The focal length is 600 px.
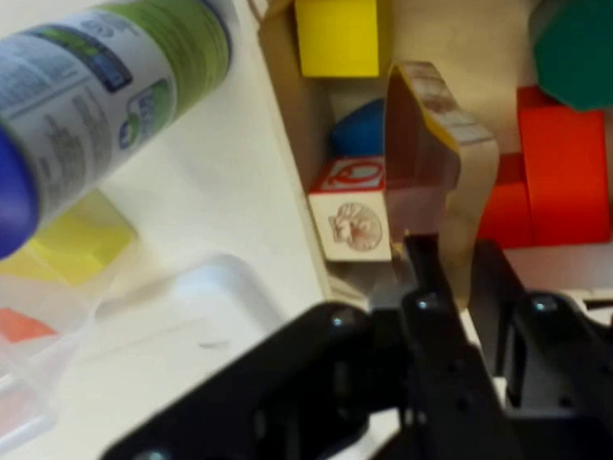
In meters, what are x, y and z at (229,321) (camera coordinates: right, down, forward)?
(-0.041, 0.049, 0.327)

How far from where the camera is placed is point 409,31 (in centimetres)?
23.2

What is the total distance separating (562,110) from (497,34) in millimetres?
40

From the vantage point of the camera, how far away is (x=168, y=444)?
0.089 m

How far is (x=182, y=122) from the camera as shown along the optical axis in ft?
0.920

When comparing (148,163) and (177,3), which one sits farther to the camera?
(148,163)

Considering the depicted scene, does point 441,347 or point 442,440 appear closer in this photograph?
point 442,440

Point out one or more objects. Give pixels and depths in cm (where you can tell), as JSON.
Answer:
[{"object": "spray bottle", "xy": [59, 112], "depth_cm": 15.6}, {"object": "brown curved block", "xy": [413, 159]}]

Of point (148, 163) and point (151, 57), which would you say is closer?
point (151, 57)

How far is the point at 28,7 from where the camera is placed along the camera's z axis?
0.881 ft

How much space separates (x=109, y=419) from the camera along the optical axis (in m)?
0.408

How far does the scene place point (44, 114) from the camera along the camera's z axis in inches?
5.98

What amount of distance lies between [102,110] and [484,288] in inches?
4.51

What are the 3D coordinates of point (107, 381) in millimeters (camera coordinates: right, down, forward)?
(-123, 94, 385)

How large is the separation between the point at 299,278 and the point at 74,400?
193 millimetres

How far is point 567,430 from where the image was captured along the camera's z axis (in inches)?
3.59

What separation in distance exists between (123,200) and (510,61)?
200 millimetres

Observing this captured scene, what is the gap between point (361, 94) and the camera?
0.244 m
